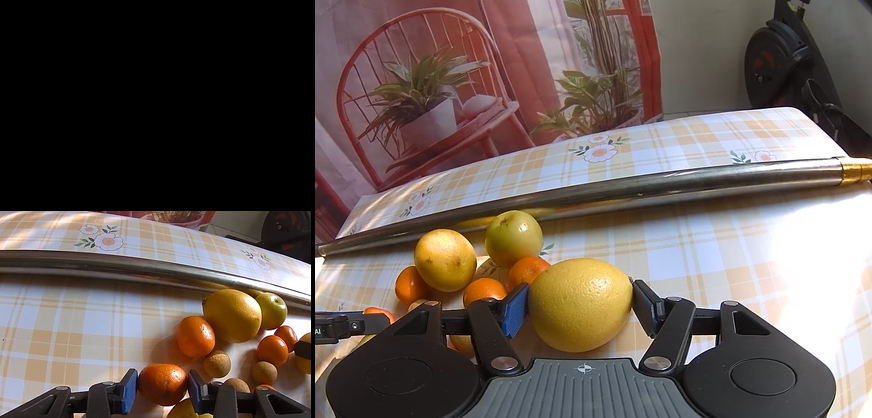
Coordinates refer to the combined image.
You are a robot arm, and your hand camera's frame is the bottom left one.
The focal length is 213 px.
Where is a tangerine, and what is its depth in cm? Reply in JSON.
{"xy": [162, 383], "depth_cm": 13.6}
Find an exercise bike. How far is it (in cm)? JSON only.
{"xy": [298, 223], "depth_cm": 89.7}
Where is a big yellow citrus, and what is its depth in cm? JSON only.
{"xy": [232, 315], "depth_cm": 19.1}
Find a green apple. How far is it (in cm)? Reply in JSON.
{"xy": [273, 311], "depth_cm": 22.7}
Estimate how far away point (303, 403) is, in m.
0.213
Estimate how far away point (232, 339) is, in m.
0.204
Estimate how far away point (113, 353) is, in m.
0.185
